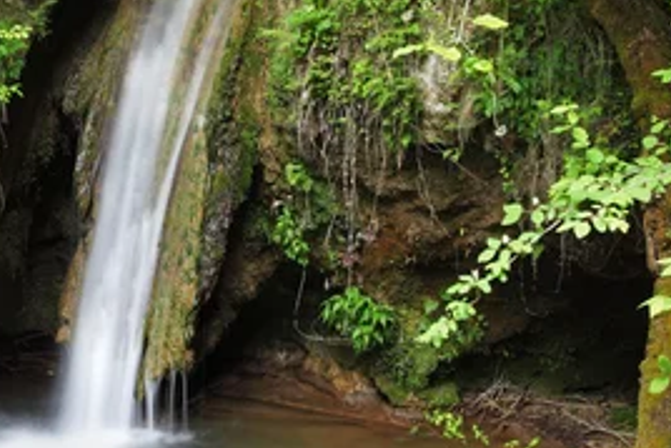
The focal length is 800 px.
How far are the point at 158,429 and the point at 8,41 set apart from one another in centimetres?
310

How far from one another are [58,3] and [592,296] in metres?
4.75

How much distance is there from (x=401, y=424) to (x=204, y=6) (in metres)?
3.79

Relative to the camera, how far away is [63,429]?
5917 mm

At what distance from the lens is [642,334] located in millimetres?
6445

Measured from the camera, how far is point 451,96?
531 centimetres

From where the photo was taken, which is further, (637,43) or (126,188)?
(126,188)

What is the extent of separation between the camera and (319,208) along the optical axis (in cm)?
609

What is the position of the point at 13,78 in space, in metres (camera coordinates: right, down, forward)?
(-2.30, -1.05, 5.46)

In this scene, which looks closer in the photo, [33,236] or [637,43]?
[637,43]

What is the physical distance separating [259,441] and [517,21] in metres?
3.40

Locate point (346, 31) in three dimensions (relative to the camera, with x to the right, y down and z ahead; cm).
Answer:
(5, -132, 560)

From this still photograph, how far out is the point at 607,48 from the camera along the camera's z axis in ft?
16.6

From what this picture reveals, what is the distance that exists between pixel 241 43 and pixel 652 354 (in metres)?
3.81

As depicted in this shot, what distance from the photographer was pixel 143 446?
18.9ft

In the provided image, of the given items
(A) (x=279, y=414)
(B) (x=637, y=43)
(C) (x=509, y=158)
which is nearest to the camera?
(B) (x=637, y=43)

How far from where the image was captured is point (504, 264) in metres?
3.34

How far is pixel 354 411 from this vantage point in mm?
6541

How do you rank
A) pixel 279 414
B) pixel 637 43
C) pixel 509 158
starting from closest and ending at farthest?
pixel 637 43 < pixel 509 158 < pixel 279 414

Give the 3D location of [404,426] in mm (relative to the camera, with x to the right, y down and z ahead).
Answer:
(494, 1547, 6282)

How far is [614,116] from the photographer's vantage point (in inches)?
201

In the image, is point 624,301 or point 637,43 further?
point 624,301

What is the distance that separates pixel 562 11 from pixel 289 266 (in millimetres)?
2804
